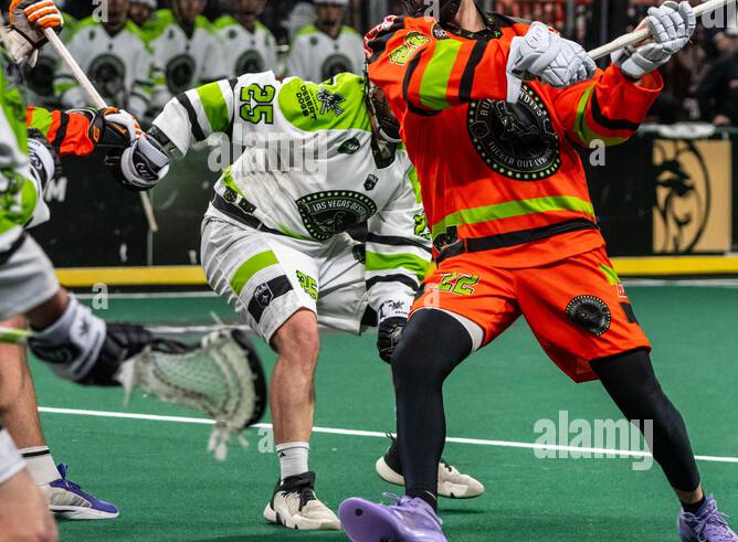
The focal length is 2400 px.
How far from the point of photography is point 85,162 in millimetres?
16558

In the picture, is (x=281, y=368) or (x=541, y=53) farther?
(x=281, y=368)

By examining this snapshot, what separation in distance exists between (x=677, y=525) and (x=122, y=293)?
9428 mm

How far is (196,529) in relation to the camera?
26.8ft

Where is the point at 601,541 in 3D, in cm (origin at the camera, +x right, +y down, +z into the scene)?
(77, 89, 802)

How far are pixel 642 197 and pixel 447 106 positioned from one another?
1149 centimetres

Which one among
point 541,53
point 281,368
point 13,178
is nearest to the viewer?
point 13,178

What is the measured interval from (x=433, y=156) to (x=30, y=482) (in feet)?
9.68

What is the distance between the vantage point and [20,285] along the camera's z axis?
4926 millimetres

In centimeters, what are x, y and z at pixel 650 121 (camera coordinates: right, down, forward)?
(224, -119, 1929)

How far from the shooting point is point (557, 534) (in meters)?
8.16

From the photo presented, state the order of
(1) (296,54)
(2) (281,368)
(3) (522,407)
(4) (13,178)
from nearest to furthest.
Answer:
1. (4) (13,178)
2. (2) (281,368)
3. (3) (522,407)
4. (1) (296,54)

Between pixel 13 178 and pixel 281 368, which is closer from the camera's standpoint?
pixel 13 178

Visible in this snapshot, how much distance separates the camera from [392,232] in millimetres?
9222

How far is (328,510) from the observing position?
838 cm

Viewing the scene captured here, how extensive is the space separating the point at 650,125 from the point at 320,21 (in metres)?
3.22

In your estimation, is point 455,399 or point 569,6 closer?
point 455,399

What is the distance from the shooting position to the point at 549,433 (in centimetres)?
1066

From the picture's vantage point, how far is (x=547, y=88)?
24.7 feet

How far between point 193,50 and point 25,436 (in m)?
8.98

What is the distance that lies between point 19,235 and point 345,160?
163 inches

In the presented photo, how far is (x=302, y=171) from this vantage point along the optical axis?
29.3ft

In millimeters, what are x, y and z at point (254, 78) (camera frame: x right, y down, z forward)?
(-423, -712, 8880)
